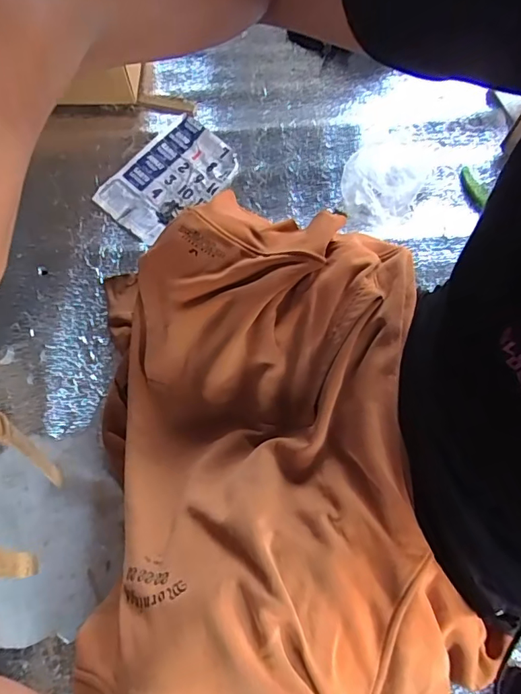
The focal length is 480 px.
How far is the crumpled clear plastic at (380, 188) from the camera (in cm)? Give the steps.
Endpoints: (342, 172), (431, 172)
Physical span ≈ 15.0 cm
Span in pixels = 431 - 342 = 89 px
Distance from the camera = focal length * physical span / span in pixels = 480 * 15.0 / 89 = 80.9 cm
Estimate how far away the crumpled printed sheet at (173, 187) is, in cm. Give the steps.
Endpoints: (120, 226), (219, 137)
Physical span ≈ 23.7 cm
Span in pixels = sqrt((219 - 120)^2 + (226 - 137)^2) = 133 px
Distance from the camera = focal length * physical span / span in pixels = 480 * 23.7 / 133 = 85.5 cm
